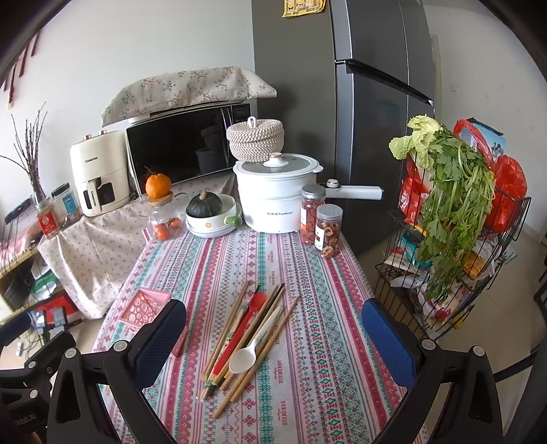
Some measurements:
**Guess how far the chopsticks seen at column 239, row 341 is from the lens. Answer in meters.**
0.325 meters

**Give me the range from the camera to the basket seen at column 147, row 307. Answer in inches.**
12.6 inches

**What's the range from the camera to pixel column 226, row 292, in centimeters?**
43.0 centimeters

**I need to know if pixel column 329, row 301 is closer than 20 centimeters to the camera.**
No

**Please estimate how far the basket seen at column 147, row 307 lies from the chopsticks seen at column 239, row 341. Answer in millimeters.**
179 millimeters

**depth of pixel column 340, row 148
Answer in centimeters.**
62.8 centimeters

